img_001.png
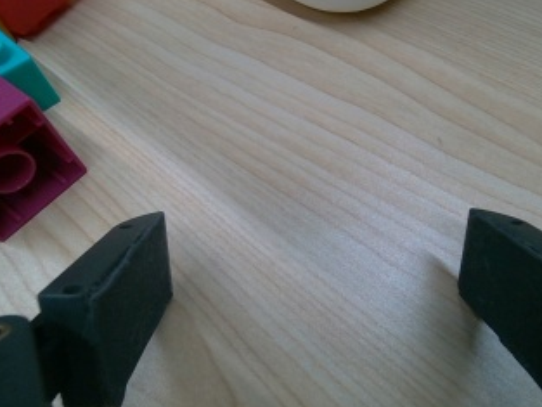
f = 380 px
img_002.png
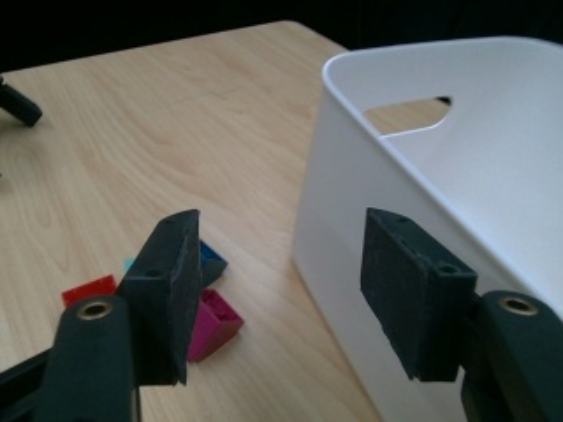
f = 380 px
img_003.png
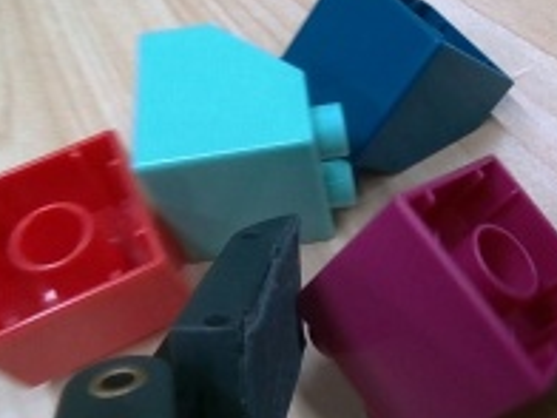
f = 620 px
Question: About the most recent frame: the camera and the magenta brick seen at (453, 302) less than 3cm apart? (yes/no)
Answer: No.

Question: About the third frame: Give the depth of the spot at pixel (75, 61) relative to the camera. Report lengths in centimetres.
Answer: 16.5cm.

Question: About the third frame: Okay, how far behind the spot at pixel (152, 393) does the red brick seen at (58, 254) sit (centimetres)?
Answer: 5.2cm.

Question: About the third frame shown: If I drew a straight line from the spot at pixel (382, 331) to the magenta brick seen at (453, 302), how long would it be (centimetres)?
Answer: 1.2cm.

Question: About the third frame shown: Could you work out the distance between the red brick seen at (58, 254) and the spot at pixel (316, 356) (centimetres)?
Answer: 4.8cm.

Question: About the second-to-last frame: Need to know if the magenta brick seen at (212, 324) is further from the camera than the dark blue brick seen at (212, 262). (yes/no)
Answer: No.

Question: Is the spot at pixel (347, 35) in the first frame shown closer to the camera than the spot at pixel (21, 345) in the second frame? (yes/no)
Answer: Yes.

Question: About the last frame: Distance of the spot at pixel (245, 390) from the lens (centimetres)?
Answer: 6.7cm.

